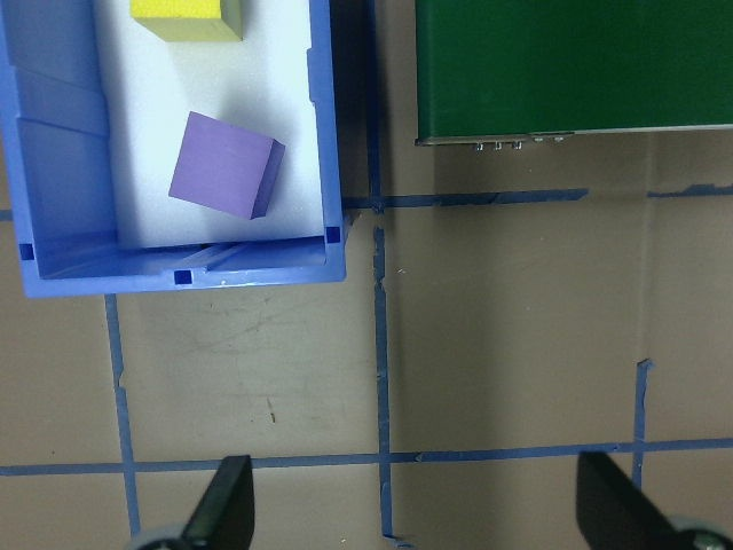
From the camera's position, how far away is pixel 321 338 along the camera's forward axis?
1.552 ft

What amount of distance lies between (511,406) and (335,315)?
181mm

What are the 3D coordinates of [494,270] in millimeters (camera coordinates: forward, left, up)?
(462, -107, 4)

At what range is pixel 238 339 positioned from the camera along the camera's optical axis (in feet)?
1.554

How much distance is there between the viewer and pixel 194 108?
413 mm

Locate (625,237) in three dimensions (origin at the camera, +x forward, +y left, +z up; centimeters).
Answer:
(45.7, -21.9, 3.2)

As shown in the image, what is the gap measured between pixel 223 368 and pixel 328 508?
0.166 m

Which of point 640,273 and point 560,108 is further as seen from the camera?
point 640,273

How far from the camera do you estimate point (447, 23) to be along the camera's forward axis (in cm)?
36.9

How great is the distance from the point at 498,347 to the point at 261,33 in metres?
0.326

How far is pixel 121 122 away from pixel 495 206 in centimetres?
31.0

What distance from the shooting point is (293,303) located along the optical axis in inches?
18.42

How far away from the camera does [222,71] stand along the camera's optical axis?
40.9 cm

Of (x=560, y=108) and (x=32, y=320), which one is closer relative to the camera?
(x=560, y=108)

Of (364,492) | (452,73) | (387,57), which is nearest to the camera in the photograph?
(452,73)

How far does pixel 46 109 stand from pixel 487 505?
1.582 ft

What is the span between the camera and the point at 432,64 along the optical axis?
1.226ft

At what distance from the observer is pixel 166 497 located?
0.499 metres

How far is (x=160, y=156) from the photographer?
418 mm

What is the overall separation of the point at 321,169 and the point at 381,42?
16.6 cm

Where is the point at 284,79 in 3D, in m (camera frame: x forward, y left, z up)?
(0.410, 0.067, 0.152)

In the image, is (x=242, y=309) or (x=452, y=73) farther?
(x=242, y=309)

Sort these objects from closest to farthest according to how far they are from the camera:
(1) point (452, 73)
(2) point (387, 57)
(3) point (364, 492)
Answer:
(1) point (452, 73) < (2) point (387, 57) < (3) point (364, 492)
